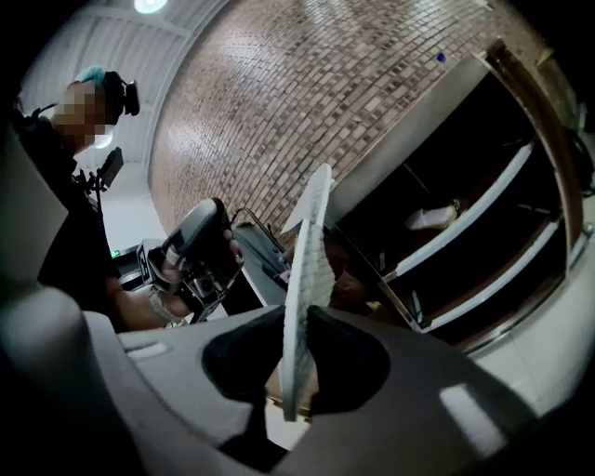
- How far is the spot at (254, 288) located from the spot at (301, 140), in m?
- ~0.926 metres
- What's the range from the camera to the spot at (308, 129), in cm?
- ~76.3 centimetres
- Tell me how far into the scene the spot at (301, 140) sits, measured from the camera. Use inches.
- ~31.6 inches
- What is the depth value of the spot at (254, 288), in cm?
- ~67.0 centimetres
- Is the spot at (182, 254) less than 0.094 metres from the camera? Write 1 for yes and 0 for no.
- 0
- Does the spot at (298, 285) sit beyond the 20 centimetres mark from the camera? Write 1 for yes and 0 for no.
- 0
